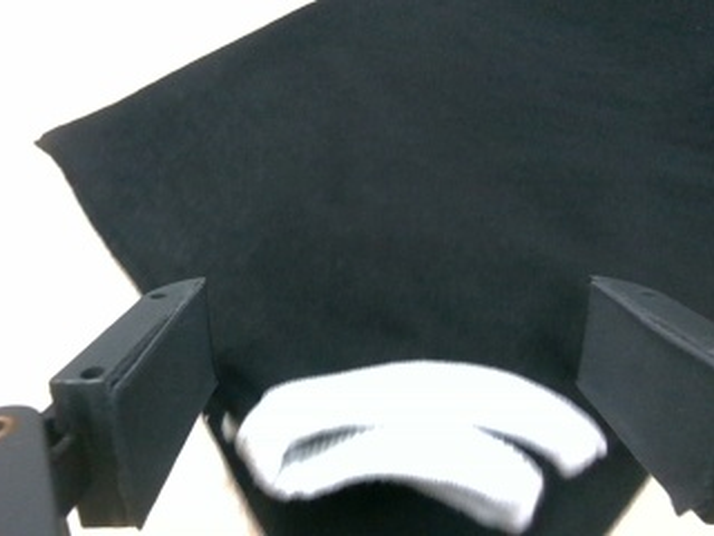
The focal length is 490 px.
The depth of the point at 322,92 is 20.0 centimeters.
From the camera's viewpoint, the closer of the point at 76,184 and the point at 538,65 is the point at 76,184.
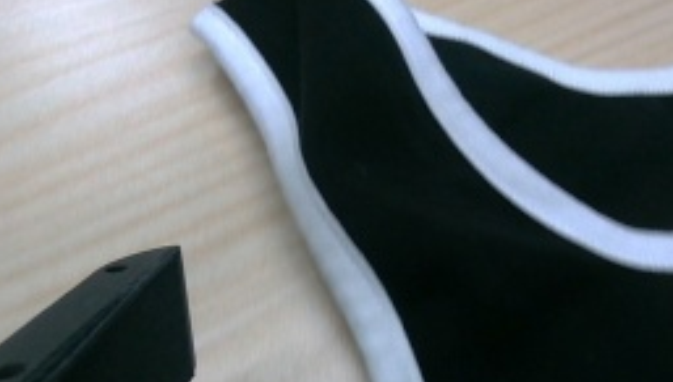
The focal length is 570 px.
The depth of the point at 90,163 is 15.9 centimeters.
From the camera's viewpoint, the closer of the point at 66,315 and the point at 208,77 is the point at 66,315.
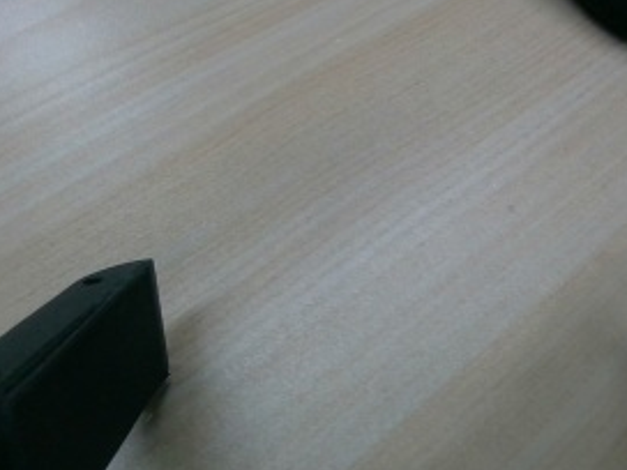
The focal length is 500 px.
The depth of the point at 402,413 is 9.6 centimeters.
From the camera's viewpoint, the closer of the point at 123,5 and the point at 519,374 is the point at 519,374.
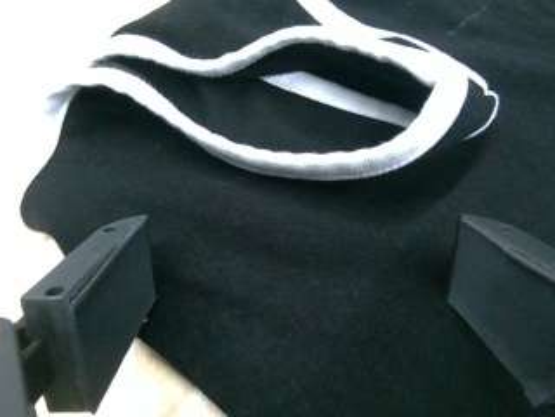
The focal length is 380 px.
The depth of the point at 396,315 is 9.4 centimeters.
